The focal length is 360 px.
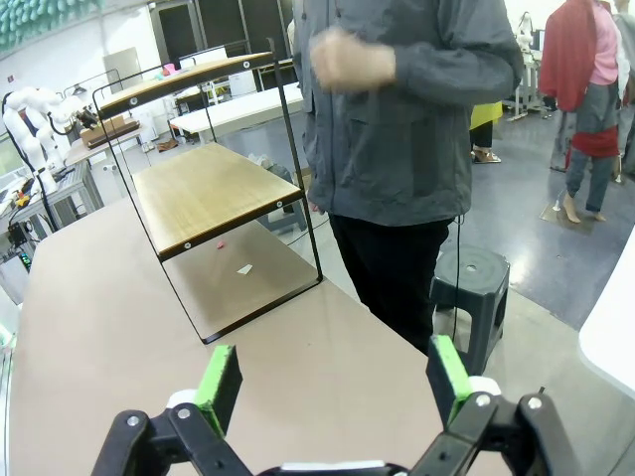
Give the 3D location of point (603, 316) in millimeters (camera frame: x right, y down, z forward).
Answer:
(396, 106, 373)

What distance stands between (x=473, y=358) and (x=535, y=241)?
39.22 inches

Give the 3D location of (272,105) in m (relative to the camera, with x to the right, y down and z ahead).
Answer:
(-0.252, -0.745, 1.916)

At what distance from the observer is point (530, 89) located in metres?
3.67

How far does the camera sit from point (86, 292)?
63.5 cm

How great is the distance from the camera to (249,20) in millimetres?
6405

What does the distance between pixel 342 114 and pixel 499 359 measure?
3.662ft

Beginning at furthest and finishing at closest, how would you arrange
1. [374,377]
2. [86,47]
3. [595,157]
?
[86,47] → [595,157] → [374,377]

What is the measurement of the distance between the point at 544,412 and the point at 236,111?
2105 mm

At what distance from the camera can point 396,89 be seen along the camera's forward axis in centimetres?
52.0

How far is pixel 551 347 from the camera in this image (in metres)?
1.18

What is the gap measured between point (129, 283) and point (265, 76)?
22.071 feet

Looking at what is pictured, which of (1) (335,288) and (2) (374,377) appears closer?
(2) (374,377)

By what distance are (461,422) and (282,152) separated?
368.7 cm

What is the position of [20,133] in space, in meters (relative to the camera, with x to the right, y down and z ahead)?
(-1.824, -0.654, 1.580)

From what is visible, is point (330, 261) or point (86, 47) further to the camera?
point (86, 47)

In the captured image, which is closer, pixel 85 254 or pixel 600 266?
pixel 85 254

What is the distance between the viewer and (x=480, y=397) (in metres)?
0.09

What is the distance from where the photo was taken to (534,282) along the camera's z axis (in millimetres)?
1506

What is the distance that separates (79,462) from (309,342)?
0.36m

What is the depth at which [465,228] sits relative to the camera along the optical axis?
1.99 metres

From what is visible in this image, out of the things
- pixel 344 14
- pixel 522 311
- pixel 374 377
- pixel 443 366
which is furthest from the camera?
pixel 522 311

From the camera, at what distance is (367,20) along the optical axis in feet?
1.62
